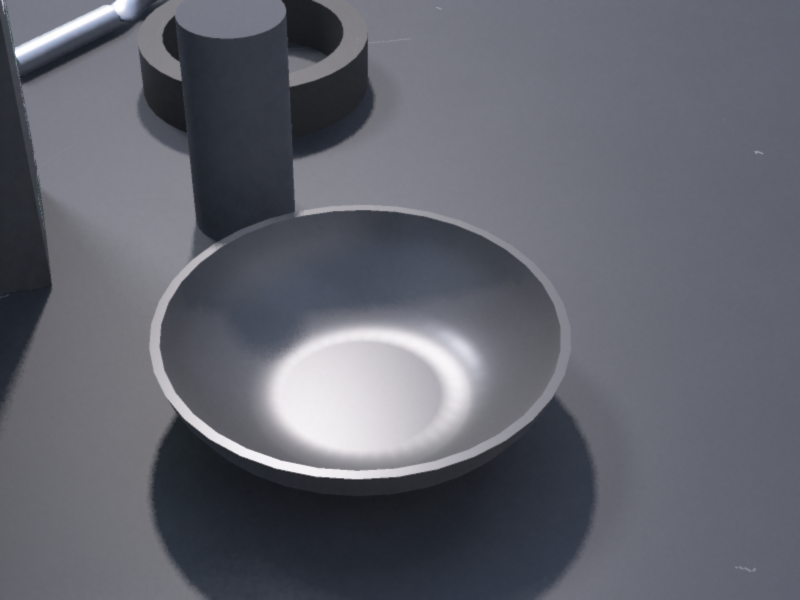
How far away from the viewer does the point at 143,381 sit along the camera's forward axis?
1.436 feet

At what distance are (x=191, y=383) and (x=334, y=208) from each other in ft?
0.273

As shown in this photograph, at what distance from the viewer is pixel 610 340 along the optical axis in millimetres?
456

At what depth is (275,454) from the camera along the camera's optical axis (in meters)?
0.405

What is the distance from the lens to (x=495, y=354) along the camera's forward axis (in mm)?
435

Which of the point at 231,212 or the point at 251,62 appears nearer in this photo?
the point at 251,62

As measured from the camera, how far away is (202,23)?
450mm

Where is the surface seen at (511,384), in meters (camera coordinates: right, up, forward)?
(0.035, -0.026, 0.422)

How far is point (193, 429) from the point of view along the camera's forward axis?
38.0 centimetres

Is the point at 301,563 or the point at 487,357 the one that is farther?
the point at 487,357

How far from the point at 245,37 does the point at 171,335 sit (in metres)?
0.102

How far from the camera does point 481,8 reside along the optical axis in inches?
25.27

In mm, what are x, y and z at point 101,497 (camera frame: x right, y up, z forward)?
(-88, -58, 399)

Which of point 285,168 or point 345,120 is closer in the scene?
point 285,168

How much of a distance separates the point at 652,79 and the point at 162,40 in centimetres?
21.1

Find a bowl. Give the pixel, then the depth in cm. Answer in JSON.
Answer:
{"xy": [360, 348], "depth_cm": 44.5}

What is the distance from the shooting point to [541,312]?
42.7 centimetres

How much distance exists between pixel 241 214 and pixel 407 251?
2.62 inches
